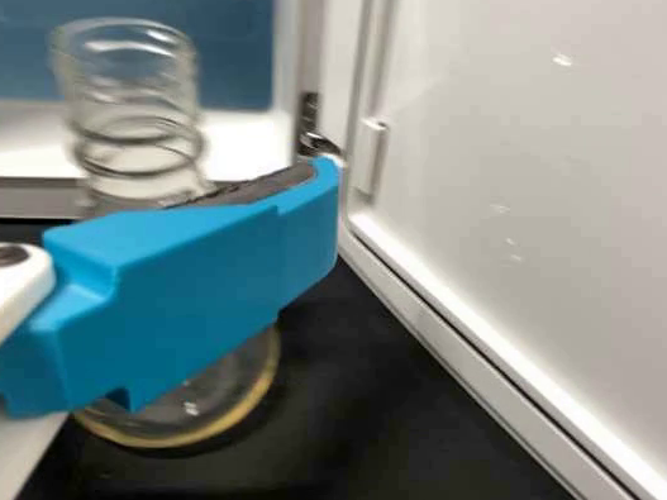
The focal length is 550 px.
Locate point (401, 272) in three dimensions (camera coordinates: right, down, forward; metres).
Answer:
(0.034, 0.011, 0.271)

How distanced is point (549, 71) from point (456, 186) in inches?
2.49

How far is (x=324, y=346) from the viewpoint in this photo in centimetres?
26.1

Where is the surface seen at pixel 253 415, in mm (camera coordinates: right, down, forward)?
(-32, 67, 223)

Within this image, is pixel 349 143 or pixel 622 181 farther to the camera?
pixel 349 143

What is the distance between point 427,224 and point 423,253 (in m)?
0.01

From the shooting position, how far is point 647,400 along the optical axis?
0.18m

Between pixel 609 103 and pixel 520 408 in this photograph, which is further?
pixel 520 408

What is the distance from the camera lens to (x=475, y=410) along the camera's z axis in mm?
237

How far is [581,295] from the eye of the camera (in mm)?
189

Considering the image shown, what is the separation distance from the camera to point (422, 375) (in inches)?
9.92

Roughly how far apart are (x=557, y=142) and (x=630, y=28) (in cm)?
4.0

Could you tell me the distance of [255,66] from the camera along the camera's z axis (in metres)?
0.42

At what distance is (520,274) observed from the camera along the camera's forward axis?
0.21 meters

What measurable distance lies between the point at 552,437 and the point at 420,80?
0.503 feet

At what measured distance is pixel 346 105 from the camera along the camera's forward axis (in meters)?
0.28

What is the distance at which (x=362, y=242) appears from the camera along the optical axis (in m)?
0.30

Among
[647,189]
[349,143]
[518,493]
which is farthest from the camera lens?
[349,143]

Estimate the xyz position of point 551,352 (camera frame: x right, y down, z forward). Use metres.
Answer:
(0.082, 0.039, 0.206)

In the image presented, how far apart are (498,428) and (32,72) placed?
364 millimetres

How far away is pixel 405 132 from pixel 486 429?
135 mm

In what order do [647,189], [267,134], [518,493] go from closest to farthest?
[647,189] < [518,493] < [267,134]

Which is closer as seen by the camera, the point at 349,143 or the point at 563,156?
the point at 563,156
